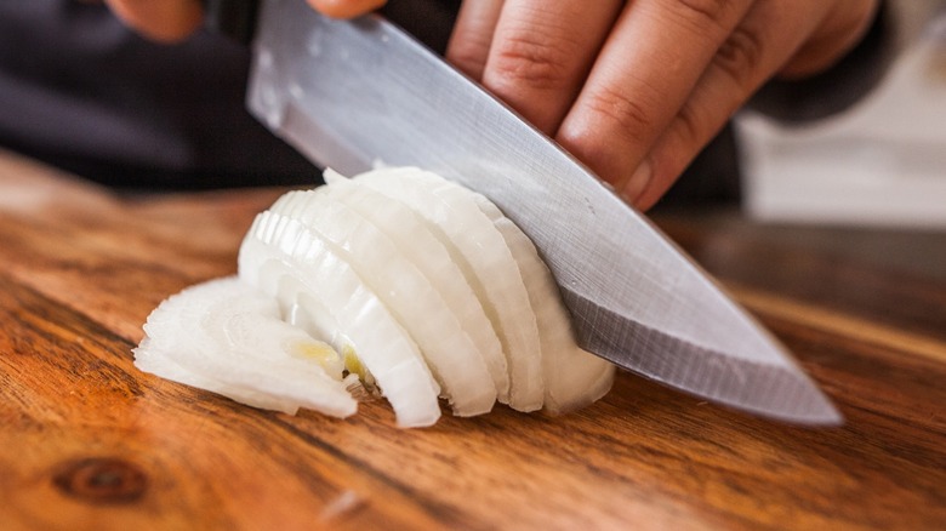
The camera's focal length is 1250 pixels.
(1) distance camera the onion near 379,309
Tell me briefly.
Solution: Somewhere near 243 millimeters.
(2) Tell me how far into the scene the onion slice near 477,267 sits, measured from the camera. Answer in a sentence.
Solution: I'd say 251 millimeters.
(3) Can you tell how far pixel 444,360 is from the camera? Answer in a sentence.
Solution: The camera is 245 millimeters from pixel 444,360.
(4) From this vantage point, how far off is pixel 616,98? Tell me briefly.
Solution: Around 269 millimeters.
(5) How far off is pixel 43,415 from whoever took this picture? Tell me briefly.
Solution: Estimated at 236 millimeters.
